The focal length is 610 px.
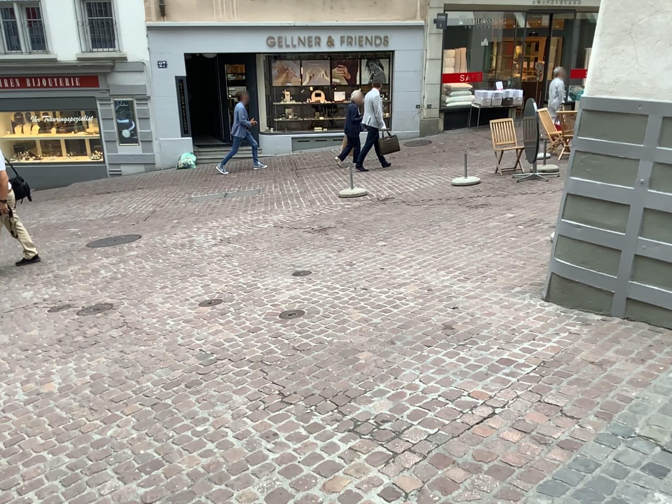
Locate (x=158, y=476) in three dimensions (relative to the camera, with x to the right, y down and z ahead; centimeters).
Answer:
(-77, 98, 266)

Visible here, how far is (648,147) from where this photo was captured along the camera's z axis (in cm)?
355

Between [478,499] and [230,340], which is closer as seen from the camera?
[478,499]

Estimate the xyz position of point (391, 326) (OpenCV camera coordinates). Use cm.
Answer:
(37, 50, 406)

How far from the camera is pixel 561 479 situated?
90.3 inches

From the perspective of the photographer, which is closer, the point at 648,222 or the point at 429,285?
the point at 648,222

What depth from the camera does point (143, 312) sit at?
4.96 m

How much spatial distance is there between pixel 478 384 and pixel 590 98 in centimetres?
200

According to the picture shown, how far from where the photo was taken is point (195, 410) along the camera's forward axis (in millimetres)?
3227

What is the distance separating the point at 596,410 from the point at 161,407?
2195mm

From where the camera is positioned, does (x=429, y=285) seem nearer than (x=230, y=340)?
No

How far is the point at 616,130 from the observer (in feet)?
12.2

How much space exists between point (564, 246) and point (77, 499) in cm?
322

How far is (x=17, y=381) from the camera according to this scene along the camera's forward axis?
393 cm

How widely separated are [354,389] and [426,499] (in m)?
0.99

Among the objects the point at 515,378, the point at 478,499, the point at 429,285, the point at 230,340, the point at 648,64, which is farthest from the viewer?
the point at 429,285

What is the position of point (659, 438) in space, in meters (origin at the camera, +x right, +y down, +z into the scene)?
(1.31, 0.76, 2.47)

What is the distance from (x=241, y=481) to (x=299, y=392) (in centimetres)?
78

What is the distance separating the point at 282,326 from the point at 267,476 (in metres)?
1.79

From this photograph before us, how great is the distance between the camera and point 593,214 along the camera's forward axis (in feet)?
12.8

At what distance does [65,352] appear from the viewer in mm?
4319

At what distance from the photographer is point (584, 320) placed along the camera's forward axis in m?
3.75

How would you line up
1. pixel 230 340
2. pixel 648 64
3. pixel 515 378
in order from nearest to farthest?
pixel 515 378 → pixel 648 64 → pixel 230 340
